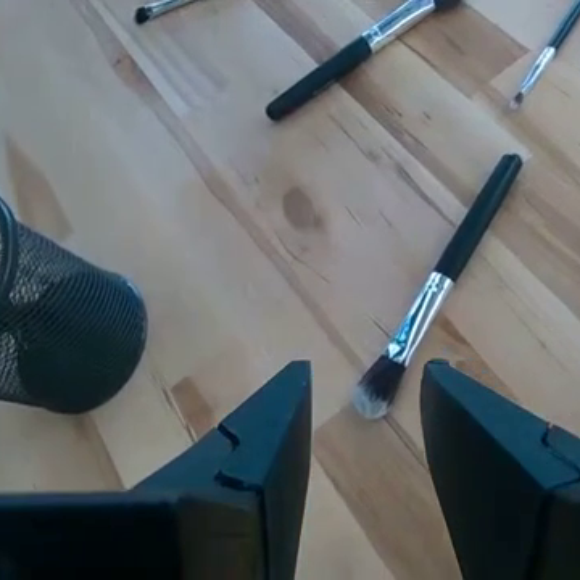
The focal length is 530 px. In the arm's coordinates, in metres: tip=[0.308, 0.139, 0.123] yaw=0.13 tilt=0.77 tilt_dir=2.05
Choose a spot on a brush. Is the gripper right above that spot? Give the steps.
Brush: pixel (376, 389)
Spot straight below the gripper: (447, 435)
Error right in the image: about -0.029 m
Error up in the image: about 0.021 m
Image right, in the arm's axes = (cos(yaw), sin(yaw)) = (cos(0.13), sin(0.13)) = (0.992, 0.130)
Image up, in the arm's axes = (-sin(yaw), cos(yaw)) = (-0.130, 0.992)
Move = error right * image right + error up * image up = -0.029 * (0.992, 0.130) + 0.021 * (-0.130, 0.992) = (-0.031, 0.017) m
Goal = tip + move = (0.308, 0.139) + (-0.031, 0.017) = (0.277, 0.156) m
Distance to move = sqrt((-0.031)^2 + 0.017^2) = 0.035 m
Lined up (within 0.02 m)? 0.035 >= 0.02, so no
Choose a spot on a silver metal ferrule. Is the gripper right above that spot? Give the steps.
Silver metal ferrule: pixel (405, 340)
Spot straight below the gripper: (447, 435)
Error right in the image: about -0.015 m
Error up in the image: about 0.042 m
Image right, in the arm's axes = (cos(yaw), sin(yaw)) = (cos(0.13), sin(0.13)) = (0.992, 0.130)
Image up, in the arm's axes = (-sin(yaw), cos(yaw)) = (-0.130, 0.992)
Move = error right * image right + error up * image up = -0.015 * (0.992, 0.130) + 0.042 * (-0.130, 0.992) = (-0.020, 0.040) m
Goal = tip + move = (0.308, 0.139) + (-0.020, 0.040) = (0.288, 0.179) m
Distance to move = sqrt((-0.020)^2 + 0.040^2) = 0.045 m
Lined up (within 0.02 m)? 0.045 >= 0.02, so no
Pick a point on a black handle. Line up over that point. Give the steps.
Black handle: pixel (337, 66)
Spot straight below the gripper: (447, 435)
Error right in the image: about -0.044 m
Error up in the image: about 0.208 m
Image right, in the arm's axes = (cos(yaw), sin(yaw)) = (cos(0.13), sin(0.13)) = (0.992, 0.130)
Image up, in the arm's axes = (-sin(yaw), cos(yaw)) = (-0.130, 0.992)
Move = error right * image right + error up * image up = -0.044 * (0.992, 0.130) + 0.208 * (-0.130, 0.992) = (-0.071, 0.201) m
Goal = tip + move = (0.308, 0.139) + (-0.071, 0.201) = (0.237, 0.340) m
Distance to move = sqrt((-0.071)^2 + 0.201^2) = 0.213 m
Lined up before the move (within 0.02 m)? 0.213 >= 0.02, so no
